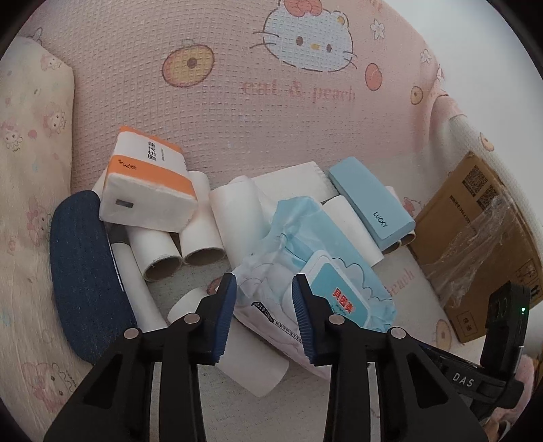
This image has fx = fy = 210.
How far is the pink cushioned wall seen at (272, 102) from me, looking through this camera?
26.6 centimetres

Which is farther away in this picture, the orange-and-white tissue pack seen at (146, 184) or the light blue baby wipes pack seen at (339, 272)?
the light blue baby wipes pack

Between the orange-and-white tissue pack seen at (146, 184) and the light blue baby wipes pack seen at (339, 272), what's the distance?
17.2 centimetres

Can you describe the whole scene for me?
A group of rolls and soft packs lies on a patterned, padded surface with a pink cushioned side behind it. A brown box stands to the right, and black gripper fingers reach in from the bottom of the view.

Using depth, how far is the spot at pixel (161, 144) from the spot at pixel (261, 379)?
24.1 centimetres

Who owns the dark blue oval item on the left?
I can't tell who owns it from the photo.

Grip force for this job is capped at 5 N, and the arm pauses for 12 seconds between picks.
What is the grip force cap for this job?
The grip force is capped at 5 N.

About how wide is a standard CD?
A standard CD is about 12 centimetres across.

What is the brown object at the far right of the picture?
It is a cardboard box with a strip of clear tape on it.

